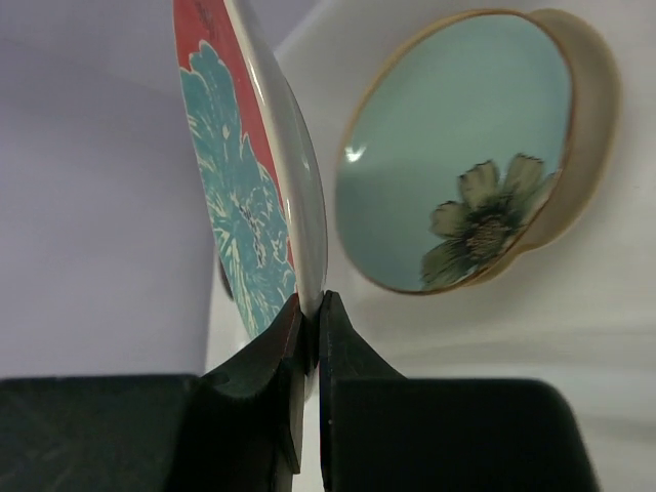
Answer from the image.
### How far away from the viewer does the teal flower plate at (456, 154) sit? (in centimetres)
25.9 cm, roughly.

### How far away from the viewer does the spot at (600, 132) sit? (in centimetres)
22.8 cm, roughly.

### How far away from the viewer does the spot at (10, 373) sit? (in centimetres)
59.1 cm, roughly.

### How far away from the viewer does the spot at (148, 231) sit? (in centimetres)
72.9 cm, roughly.

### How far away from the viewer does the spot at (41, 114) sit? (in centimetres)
64.1 cm, roughly.

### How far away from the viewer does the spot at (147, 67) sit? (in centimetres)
68.8 cm, roughly.

